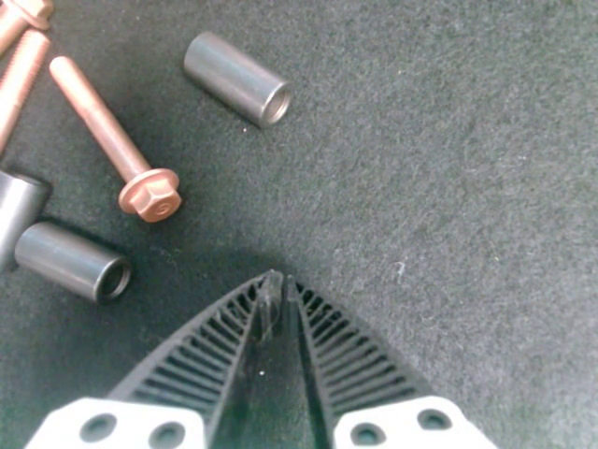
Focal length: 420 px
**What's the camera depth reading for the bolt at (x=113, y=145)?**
approximately 0.149 metres

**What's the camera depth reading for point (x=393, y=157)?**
approximately 0.139 metres

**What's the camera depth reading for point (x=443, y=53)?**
approximately 0.140 metres

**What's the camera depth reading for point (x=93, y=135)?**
approximately 0.154 metres

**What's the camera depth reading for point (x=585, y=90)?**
approximately 0.131 metres

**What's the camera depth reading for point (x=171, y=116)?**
approximately 0.154 metres

